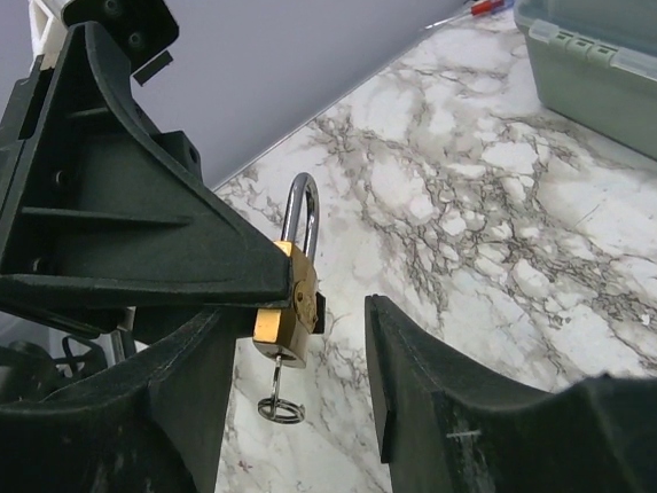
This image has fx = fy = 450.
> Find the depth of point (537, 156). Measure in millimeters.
449
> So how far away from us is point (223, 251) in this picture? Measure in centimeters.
12.8
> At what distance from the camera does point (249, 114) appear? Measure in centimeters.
65.1
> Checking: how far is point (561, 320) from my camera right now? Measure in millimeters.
349
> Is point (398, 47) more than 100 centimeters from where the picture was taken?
No
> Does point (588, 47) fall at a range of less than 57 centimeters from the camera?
Yes
